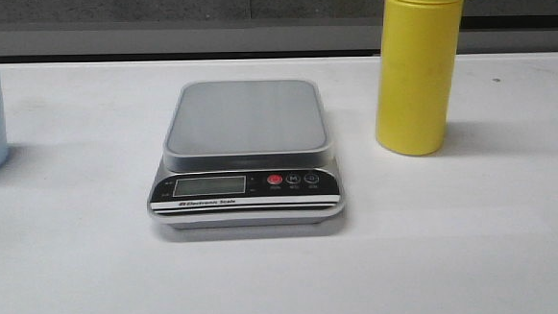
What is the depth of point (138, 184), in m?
0.397
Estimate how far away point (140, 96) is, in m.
0.553
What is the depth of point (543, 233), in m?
0.337
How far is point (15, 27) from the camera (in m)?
0.656
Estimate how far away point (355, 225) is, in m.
0.349
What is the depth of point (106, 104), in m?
0.537
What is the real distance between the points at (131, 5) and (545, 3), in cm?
55.5
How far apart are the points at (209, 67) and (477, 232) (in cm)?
40.0
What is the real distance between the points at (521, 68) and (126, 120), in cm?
48.9
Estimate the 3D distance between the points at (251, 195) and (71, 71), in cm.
39.4
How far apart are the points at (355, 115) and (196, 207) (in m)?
0.223
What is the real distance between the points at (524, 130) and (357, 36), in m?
0.270
